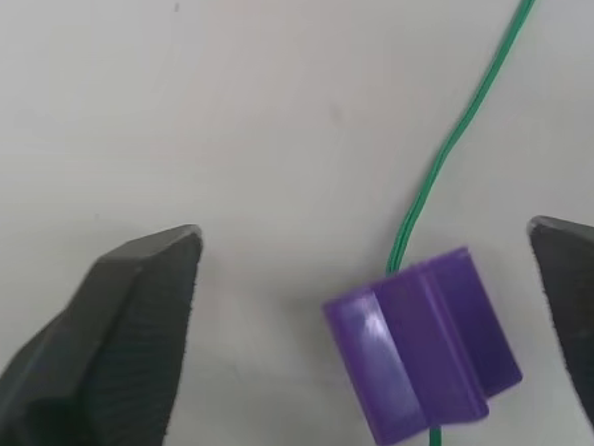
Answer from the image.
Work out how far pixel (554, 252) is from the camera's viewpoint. 9.2 centimeters.
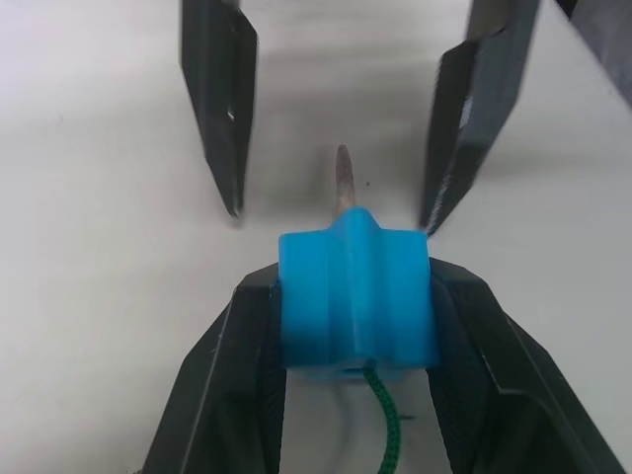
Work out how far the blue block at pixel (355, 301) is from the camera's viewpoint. 7.0 centimeters.
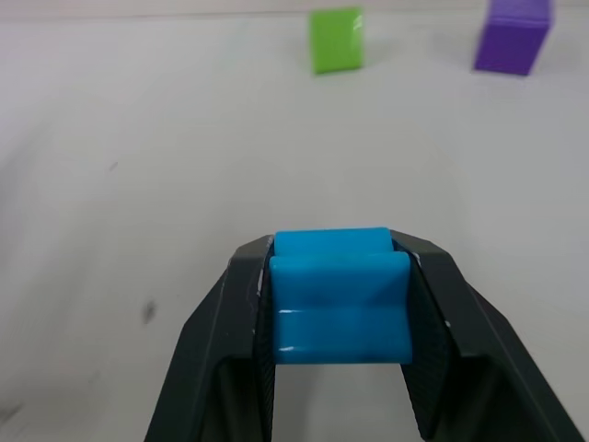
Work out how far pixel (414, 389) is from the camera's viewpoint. 7.1 centimeters.
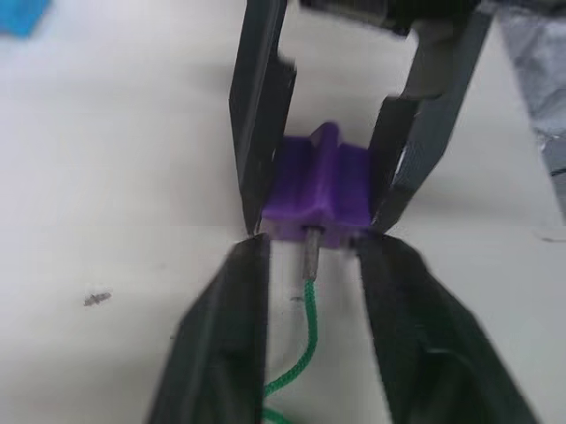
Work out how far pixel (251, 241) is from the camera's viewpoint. 8.5 centimeters.
